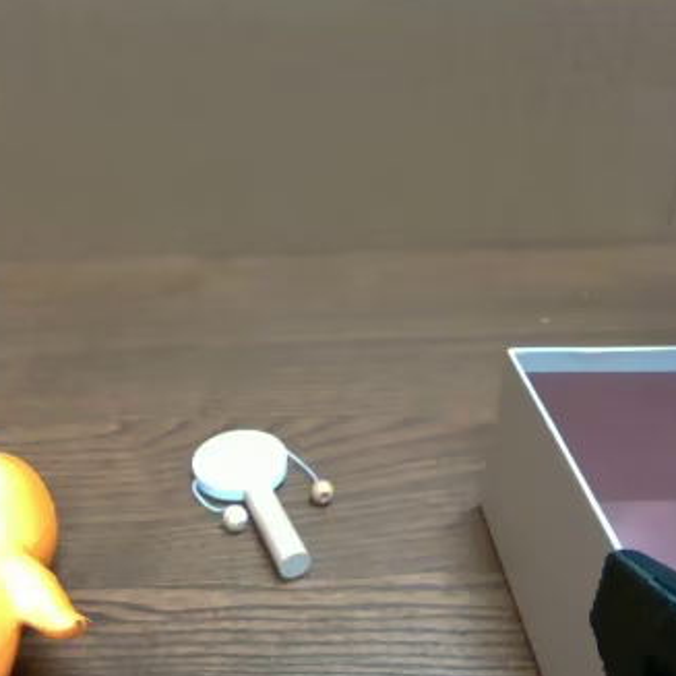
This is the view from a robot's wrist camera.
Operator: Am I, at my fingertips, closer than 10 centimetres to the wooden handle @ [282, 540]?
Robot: no
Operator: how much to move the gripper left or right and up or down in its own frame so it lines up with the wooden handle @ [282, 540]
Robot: right 0.3 centimetres / down 14.1 centimetres
